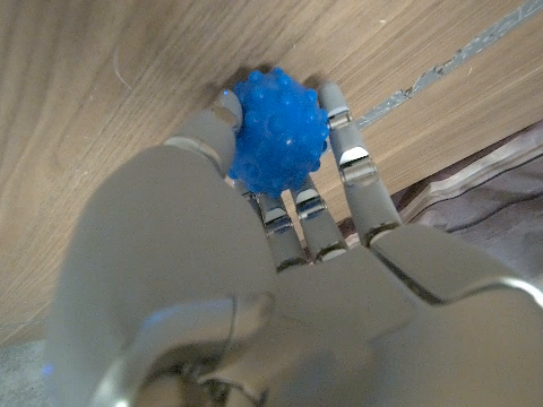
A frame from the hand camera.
how far between the surface at (375, 150) and the surface at (8, 258)
Round it.
Answer:
Around 0.37 m
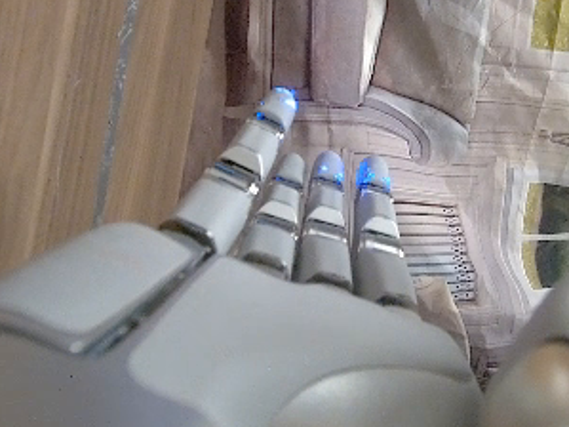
how far between the surface at (292, 67) and the surface at (58, 222)
Round it.
Answer:
Around 0.34 m
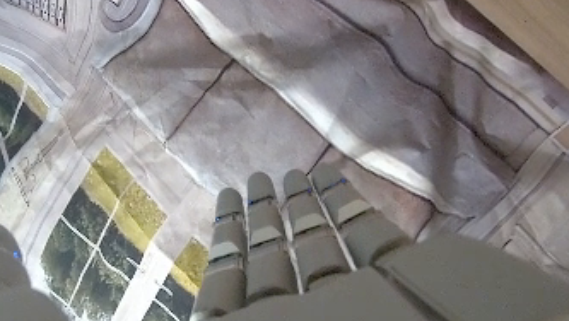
how far between the surface at (176, 0) and the surface at (470, 178)
Round it.
Answer:
Around 0.45 m
